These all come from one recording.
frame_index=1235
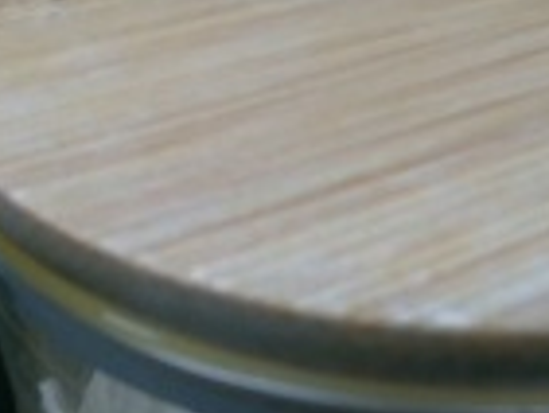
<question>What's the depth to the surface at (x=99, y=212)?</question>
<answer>48 mm</answer>
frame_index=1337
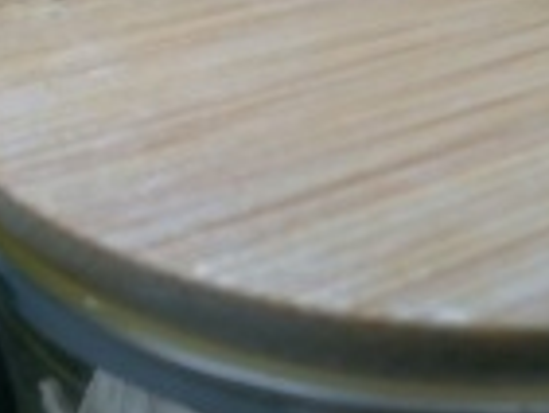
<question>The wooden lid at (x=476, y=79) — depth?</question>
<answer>57 mm</answer>
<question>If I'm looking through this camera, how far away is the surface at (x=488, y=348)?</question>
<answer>42 mm</answer>
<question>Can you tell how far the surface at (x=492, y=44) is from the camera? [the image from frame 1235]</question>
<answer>61 mm</answer>
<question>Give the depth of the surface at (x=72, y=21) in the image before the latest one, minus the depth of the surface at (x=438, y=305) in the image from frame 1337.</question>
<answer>21 mm</answer>
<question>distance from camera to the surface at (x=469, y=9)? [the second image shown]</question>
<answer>65 mm</answer>
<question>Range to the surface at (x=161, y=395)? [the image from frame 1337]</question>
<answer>50 mm</answer>
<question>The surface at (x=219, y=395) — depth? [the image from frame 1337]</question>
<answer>48 mm</answer>
